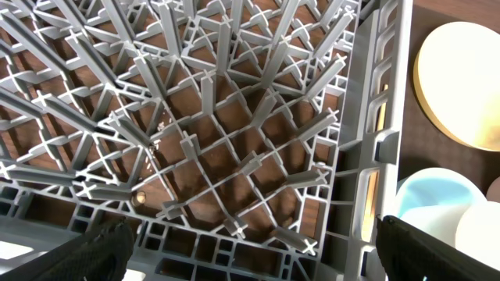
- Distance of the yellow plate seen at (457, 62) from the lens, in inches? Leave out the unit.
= 13.9
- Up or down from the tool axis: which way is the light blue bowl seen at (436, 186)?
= down
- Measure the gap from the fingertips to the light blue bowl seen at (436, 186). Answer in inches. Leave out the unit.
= 10.6
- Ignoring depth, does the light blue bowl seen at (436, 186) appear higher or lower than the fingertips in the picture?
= higher
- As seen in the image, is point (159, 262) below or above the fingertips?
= below
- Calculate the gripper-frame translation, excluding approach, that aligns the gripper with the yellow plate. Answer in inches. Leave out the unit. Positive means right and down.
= 11.4, -0.6
